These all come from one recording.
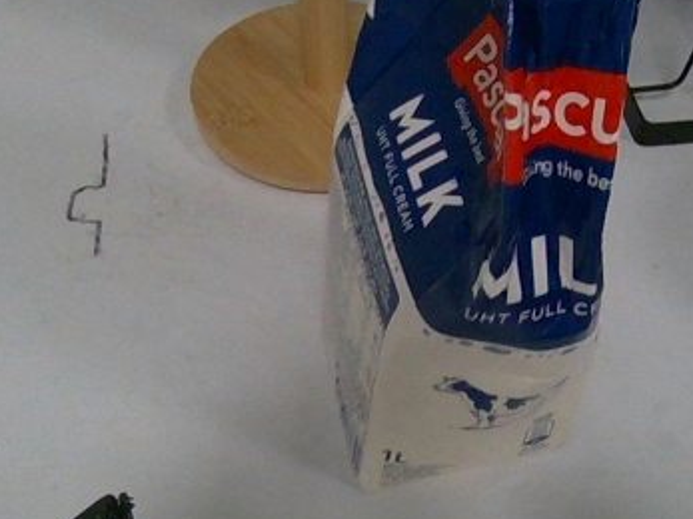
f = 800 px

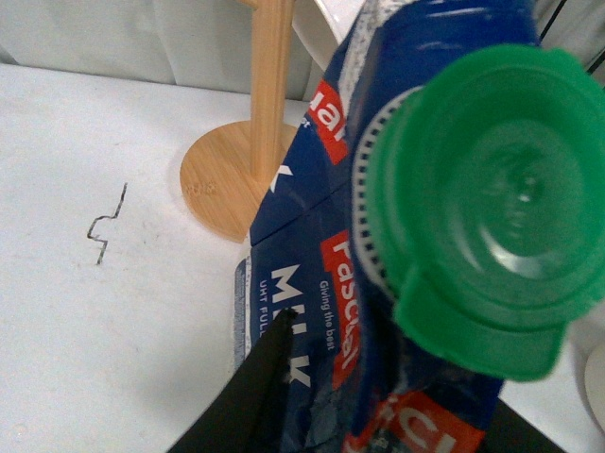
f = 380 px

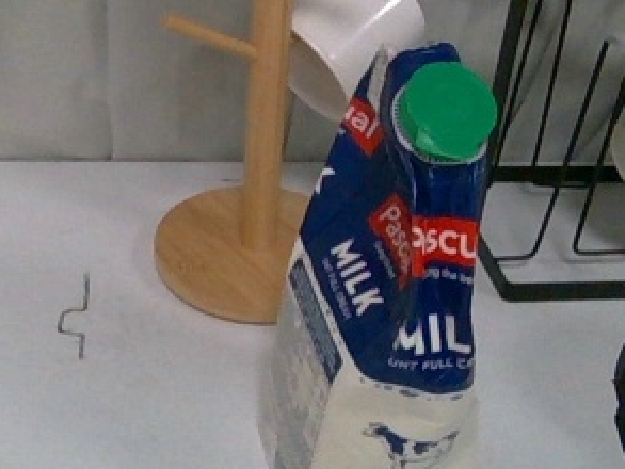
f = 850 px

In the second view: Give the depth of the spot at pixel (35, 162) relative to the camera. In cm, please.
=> Approximately 28.3 centimeters.
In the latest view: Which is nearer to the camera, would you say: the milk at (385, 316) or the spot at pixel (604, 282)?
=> The milk at (385, 316) is nearer.
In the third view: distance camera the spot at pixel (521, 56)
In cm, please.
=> I'd say 55.6 centimeters.
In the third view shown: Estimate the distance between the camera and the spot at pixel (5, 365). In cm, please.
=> Maybe 43.2 centimeters.
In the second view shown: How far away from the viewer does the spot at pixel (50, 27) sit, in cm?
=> Estimated at 29.7 centimeters.
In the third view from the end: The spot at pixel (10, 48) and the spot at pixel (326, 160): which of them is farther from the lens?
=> That's the spot at pixel (10, 48).
